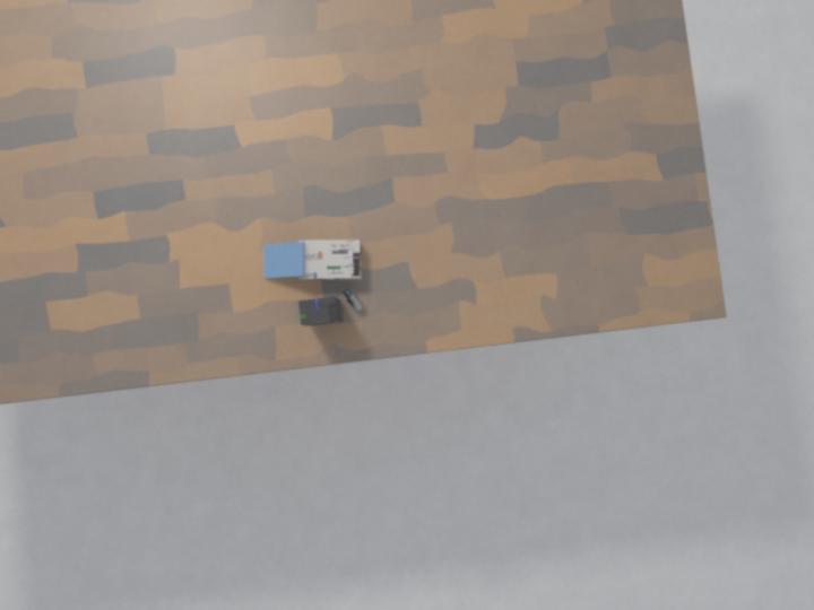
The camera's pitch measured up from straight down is 3°.
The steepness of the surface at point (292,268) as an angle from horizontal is 30°.
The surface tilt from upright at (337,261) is 90°.
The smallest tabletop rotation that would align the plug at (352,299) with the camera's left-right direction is 50°.
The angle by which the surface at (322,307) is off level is 0°.
